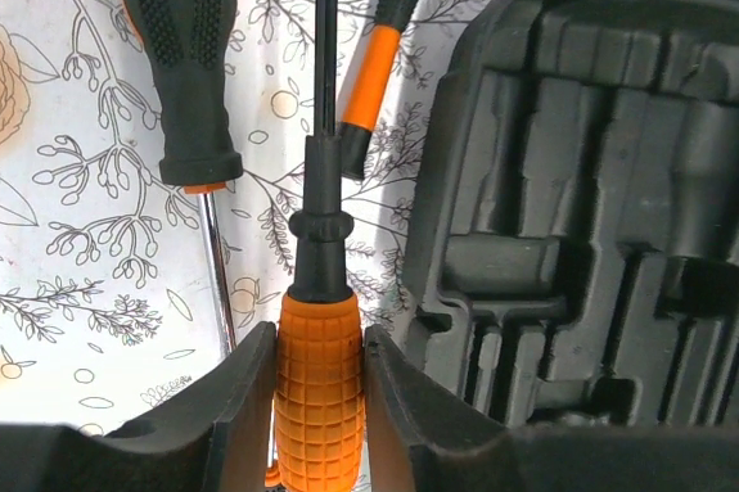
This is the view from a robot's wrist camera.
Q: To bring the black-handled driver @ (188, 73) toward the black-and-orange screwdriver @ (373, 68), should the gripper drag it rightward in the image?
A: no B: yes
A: B: yes
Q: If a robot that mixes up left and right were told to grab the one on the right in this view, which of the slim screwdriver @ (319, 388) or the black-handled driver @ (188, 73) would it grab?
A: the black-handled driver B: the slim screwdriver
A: A: the black-handled driver
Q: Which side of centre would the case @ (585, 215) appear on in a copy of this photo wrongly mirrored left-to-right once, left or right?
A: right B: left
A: B: left
